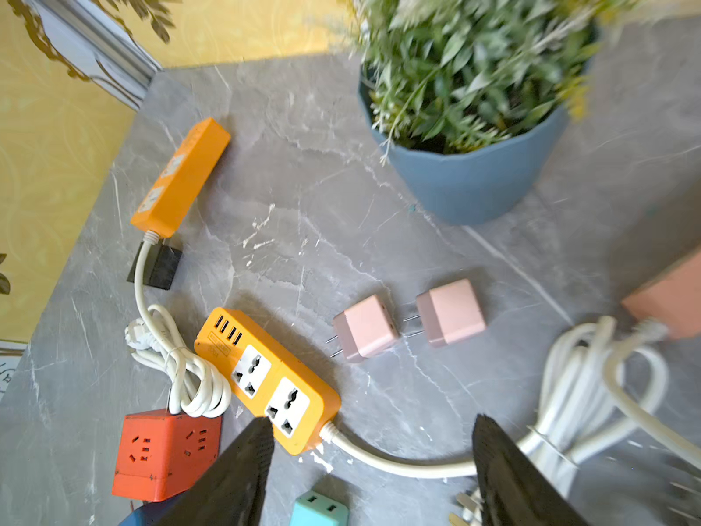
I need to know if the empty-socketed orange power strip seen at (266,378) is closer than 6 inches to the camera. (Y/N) N
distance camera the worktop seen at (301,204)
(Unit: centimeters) 34.9 centimeters
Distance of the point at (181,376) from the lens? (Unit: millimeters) 279 millimeters
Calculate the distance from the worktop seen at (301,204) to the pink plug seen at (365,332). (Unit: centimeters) 17.1 centimeters
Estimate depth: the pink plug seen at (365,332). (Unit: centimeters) 24.7 centimeters
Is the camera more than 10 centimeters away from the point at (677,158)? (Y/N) Y
